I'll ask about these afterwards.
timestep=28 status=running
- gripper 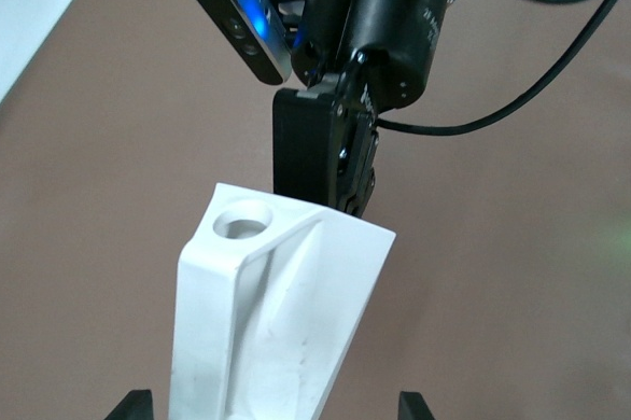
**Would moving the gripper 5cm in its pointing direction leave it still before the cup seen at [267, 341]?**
Nope

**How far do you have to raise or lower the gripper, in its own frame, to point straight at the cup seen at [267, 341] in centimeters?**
Up by 2.2cm

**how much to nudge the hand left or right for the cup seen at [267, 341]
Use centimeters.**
Left by 0.5cm

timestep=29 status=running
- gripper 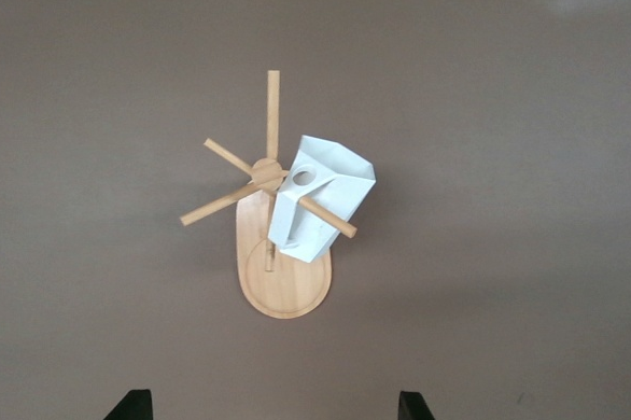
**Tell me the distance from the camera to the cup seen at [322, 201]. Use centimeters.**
37.2cm

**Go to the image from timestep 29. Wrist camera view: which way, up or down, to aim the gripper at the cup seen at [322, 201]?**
Up

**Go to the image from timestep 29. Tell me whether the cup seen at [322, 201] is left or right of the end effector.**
Right

